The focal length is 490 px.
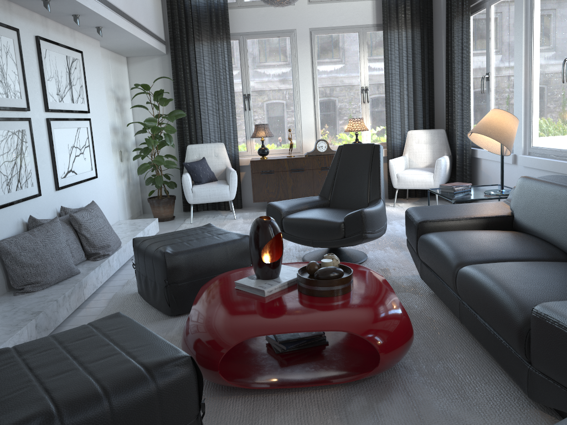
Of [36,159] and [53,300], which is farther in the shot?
[36,159]

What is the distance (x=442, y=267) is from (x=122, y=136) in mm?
4121

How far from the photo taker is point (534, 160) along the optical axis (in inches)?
156

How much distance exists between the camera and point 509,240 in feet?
8.22

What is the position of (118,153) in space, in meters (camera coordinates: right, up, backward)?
(-1.79, 0.43, -5.31)

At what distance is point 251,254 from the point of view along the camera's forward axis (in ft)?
7.20

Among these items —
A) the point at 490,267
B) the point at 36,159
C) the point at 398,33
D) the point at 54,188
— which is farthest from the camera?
the point at 398,33

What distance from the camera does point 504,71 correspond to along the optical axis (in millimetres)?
4577

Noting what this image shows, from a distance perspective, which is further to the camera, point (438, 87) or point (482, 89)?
point (438, 87)

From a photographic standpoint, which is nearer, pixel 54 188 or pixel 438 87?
pixel 54 188

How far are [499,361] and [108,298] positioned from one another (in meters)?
2.27

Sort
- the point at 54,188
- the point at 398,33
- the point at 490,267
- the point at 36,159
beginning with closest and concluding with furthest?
the point at 490,267, the point at 36,159, the point at 54,188, the point at 398,33

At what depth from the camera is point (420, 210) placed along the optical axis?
10.1ft

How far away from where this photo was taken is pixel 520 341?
5.45 ft

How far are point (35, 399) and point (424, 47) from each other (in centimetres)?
547

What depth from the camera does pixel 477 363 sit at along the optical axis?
1.99 meters

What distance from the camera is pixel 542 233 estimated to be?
2.54 metres

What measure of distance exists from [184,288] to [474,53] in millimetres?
4134

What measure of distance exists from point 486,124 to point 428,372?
6.67 ft

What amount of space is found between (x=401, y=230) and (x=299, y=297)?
8.23 ft

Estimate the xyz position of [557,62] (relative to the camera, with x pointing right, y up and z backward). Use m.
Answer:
(2.08, 0.98, -3.71)

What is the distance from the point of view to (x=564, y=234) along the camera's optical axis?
2.36 metres

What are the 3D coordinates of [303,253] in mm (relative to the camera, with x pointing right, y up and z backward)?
(157, -470, -3816)
